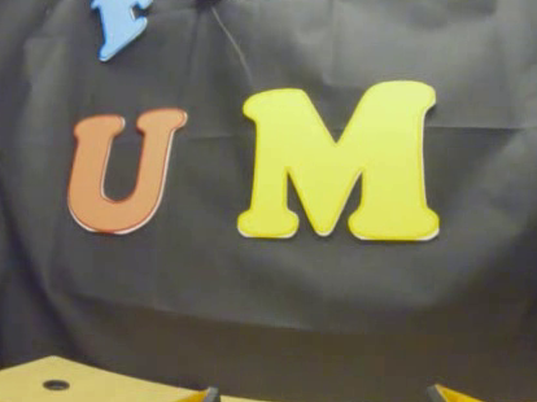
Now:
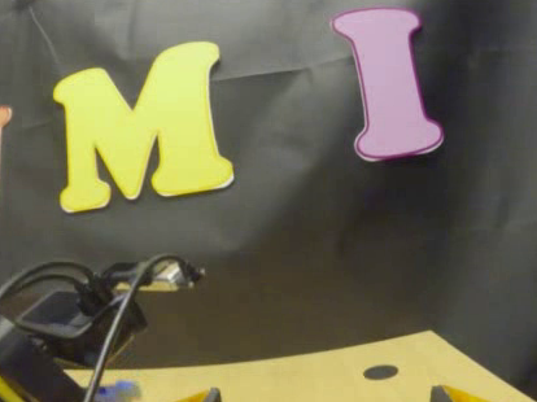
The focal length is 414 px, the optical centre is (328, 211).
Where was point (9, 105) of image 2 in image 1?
[184, 109]
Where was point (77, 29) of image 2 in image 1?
[273, 42]
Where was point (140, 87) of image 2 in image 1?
[347, 119]
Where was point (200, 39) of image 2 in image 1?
[414, 79]
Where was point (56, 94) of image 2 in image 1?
[246, 108]
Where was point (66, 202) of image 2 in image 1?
[245, 225]
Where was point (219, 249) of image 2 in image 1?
[411, 301]
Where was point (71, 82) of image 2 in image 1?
[266, 99]
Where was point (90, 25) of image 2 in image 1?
[289, 41]
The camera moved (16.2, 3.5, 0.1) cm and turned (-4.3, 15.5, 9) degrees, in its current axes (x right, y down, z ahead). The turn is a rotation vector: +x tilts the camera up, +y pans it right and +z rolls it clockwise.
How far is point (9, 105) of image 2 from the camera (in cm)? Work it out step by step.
Match in image 1: (184, 109)
Lens distortion: too large to triangulate
Depth by eye ≈ 70.0 cm
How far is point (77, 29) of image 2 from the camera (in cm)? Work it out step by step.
Match in image 1: (273, 42)
Lens distortion: too large to triangulate
Depth by eye ≈ 72.1 cm
